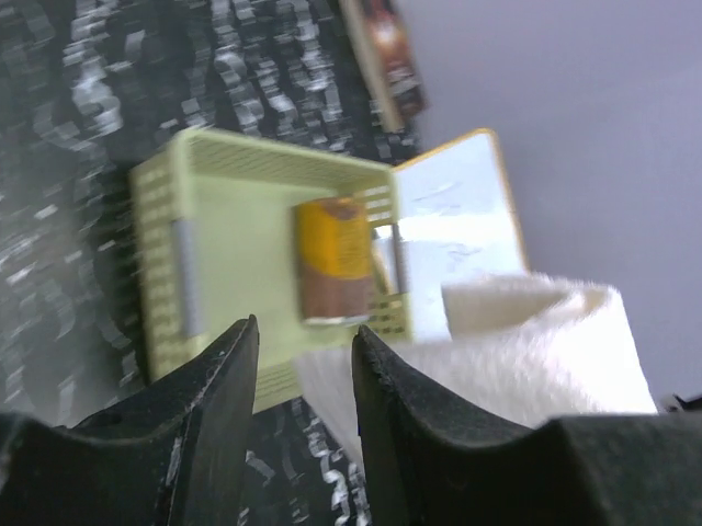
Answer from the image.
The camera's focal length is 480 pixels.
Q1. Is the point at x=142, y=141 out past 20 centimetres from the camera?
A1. yes

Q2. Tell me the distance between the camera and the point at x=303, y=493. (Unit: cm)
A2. 49.7

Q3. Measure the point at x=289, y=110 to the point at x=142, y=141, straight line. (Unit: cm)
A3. 20.0

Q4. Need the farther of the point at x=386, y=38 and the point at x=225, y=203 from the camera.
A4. point at x=386, y=38

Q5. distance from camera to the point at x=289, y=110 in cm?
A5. 53.5

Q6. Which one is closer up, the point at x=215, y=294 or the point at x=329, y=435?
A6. point at x=215, y=294

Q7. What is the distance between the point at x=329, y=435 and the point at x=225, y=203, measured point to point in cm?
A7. 28.8

